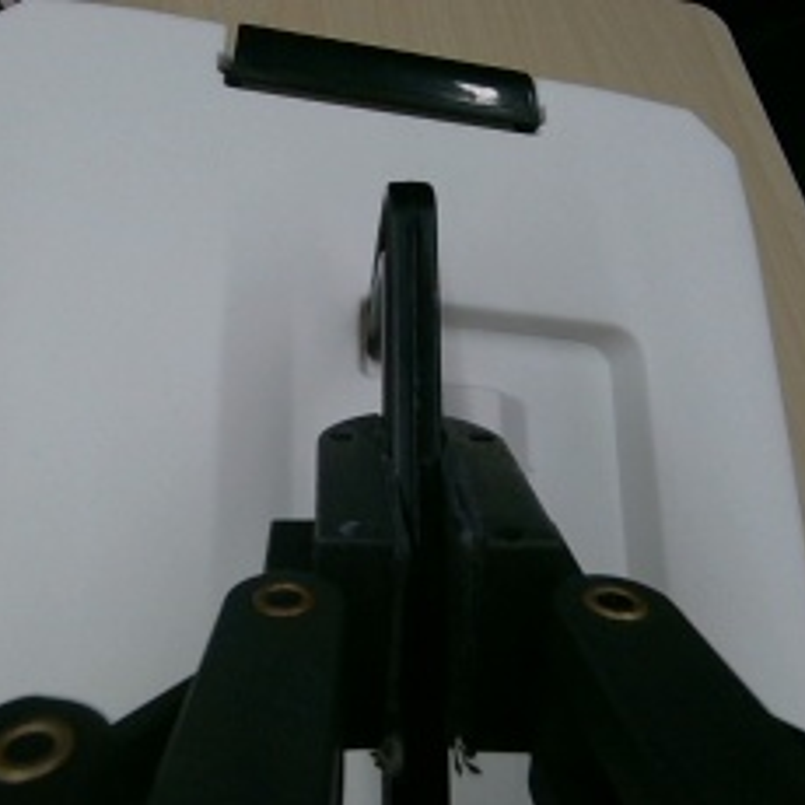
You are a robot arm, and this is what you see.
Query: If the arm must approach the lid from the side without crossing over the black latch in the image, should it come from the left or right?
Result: Left.
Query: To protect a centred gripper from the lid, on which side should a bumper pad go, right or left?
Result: Left.
